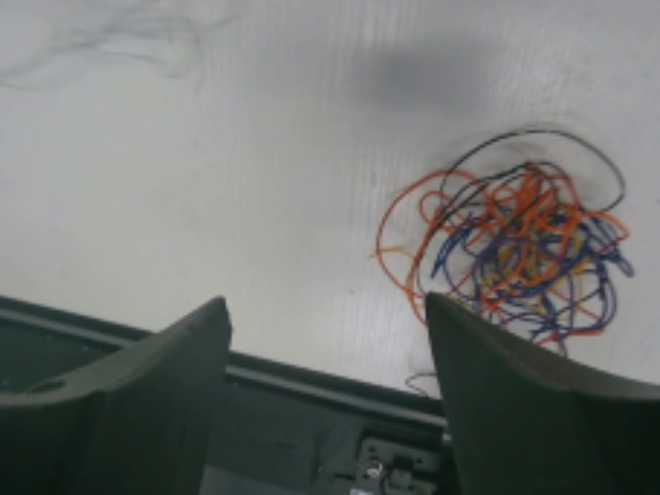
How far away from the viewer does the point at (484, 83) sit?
The camera sees the point at (484, 83) at a depth of 21.2 centimeters.
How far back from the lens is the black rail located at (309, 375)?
The camera depth at the black rail located at (309, 375) is 34.3 centimeters.
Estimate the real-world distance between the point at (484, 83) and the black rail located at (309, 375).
The real-world distance between the point at (484, 83) and the black rail located at (309, 375) is approximately 25.0 centimeters.
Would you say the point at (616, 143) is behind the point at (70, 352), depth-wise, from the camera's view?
Nope.
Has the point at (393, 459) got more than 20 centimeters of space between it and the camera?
Yep.
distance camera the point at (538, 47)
The point at (538, 47) sits 20.0 centimeters from the camera.
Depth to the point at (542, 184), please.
The point at (542, 184) is at a depth of 22.6 centimeters.
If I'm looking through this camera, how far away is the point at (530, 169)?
Measured from the camera, the point at (530, 169) is 22.5 centimeters away.
